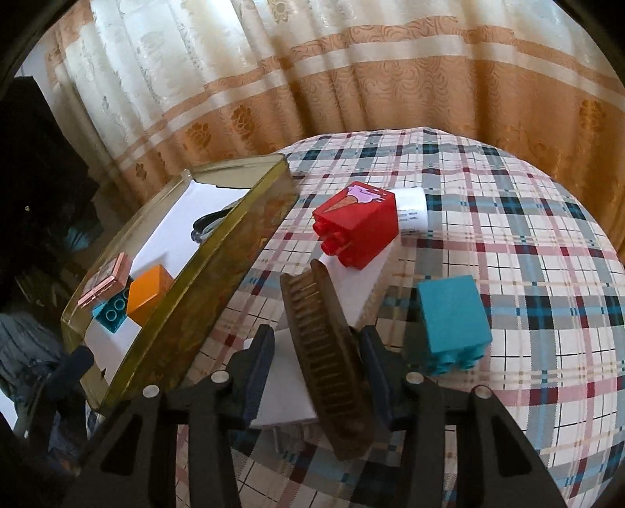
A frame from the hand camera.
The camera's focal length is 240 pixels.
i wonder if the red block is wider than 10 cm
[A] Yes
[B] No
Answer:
[B] No
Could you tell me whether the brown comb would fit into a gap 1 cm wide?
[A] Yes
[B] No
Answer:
[B] No
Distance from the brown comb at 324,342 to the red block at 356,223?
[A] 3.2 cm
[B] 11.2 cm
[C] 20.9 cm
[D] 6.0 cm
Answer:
[D] 6.0 cm
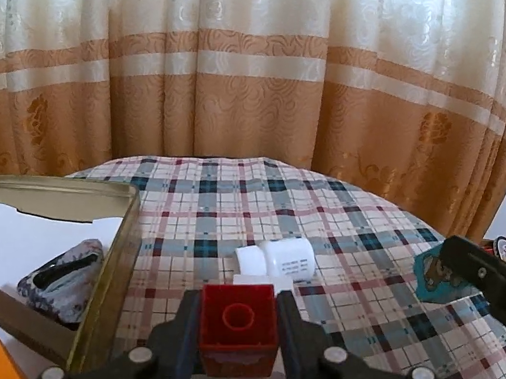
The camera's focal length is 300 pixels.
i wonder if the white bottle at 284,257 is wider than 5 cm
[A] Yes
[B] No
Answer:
[B] No
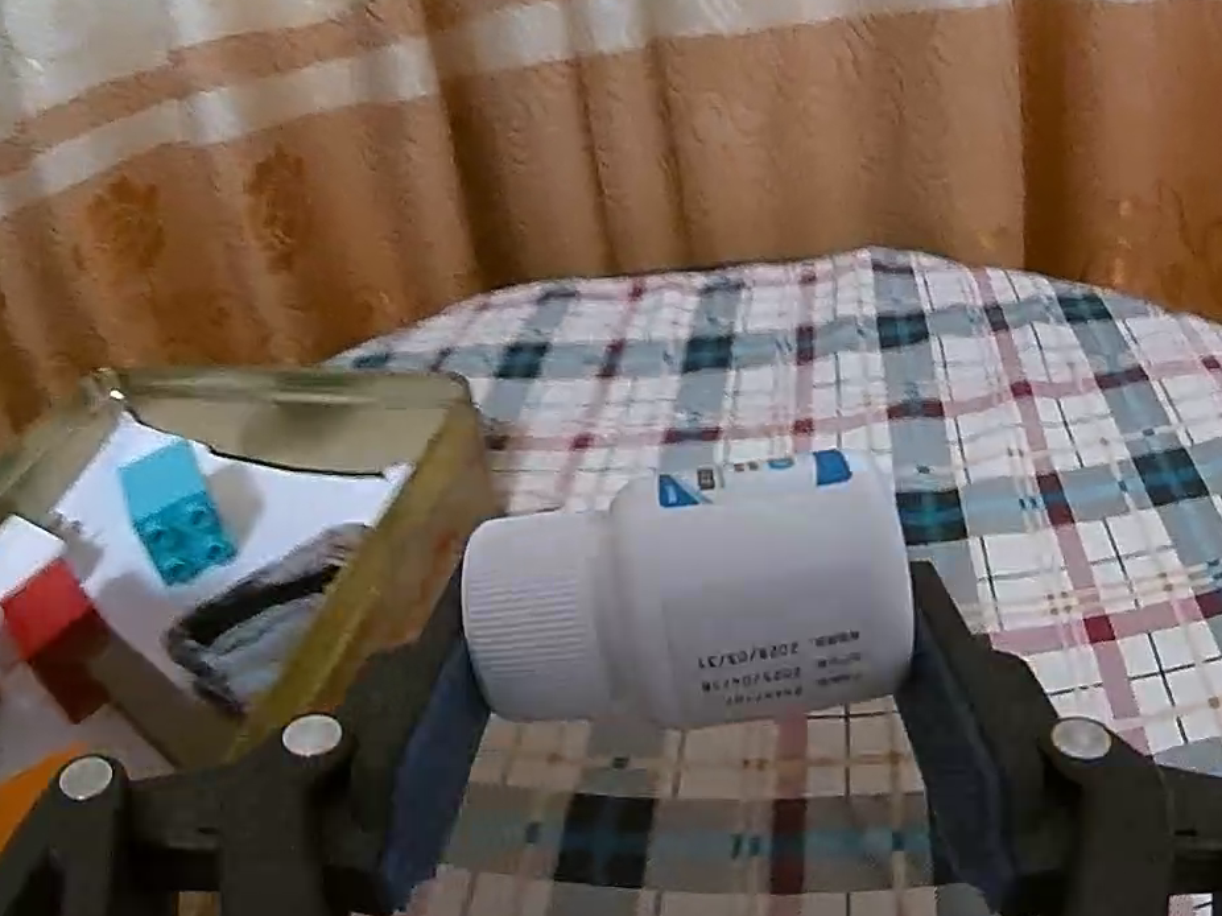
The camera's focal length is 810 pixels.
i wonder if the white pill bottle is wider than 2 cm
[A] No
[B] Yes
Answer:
[B] Yes
